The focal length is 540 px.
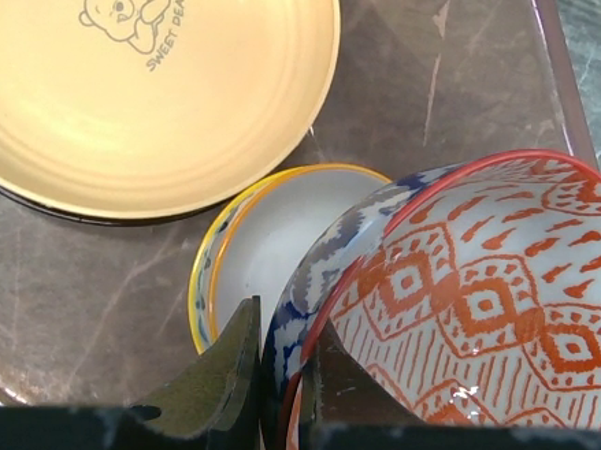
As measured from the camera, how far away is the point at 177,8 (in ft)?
0.88

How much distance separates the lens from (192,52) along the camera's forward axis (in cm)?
26.9

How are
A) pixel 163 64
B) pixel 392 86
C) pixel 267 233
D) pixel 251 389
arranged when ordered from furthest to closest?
pixel 392 86, pixel 163 64, pixel 267 233, pixel 251 389

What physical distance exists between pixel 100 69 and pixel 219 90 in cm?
5.6

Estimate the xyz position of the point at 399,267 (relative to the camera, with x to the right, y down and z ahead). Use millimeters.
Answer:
(31, 13, 165)

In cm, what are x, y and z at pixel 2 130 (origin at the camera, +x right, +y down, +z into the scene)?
(-13.0, -4.1, 23.7)

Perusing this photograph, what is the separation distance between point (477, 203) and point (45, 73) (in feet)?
0.66

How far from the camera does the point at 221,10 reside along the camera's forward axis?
27.4 cm

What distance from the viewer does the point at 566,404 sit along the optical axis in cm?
16.3

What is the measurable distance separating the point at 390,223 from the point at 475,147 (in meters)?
0.28

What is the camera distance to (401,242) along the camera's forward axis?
16.0 cm

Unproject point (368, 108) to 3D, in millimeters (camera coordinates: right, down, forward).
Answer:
(43, -73, 339)

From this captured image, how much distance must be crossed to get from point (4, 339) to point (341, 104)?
0.23 meters

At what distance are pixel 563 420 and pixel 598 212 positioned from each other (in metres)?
0.07

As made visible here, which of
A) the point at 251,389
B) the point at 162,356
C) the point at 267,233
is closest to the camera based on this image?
the point at 251,389

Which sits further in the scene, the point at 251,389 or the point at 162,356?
the point at 162,356

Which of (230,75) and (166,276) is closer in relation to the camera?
(230,75)

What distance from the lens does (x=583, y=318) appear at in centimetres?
16.1

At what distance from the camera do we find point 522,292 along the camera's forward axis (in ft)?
0.56

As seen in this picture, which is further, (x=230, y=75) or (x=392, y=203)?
(x=230, y=75)

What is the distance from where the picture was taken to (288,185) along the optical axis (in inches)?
8.56

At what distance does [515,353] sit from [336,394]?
0.366ft

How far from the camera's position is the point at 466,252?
169 millimetres
